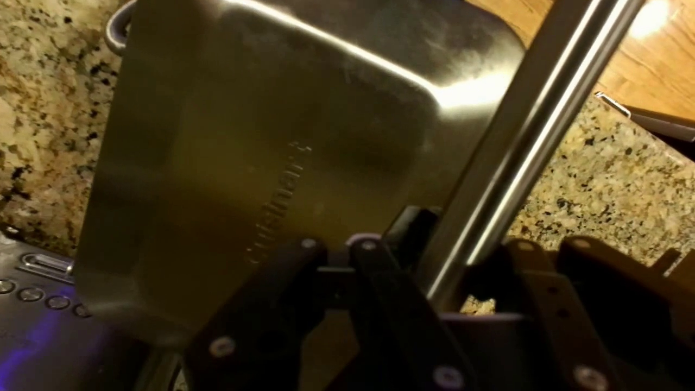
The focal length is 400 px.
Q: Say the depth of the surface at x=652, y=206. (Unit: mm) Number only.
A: 528
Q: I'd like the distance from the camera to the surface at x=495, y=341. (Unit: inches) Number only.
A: 3.5
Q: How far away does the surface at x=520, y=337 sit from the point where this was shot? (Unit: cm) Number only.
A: 9.1
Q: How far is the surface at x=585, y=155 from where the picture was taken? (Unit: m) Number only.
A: 0.488
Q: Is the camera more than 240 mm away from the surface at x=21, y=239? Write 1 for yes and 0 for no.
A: 1
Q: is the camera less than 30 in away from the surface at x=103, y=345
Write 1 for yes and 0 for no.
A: 1
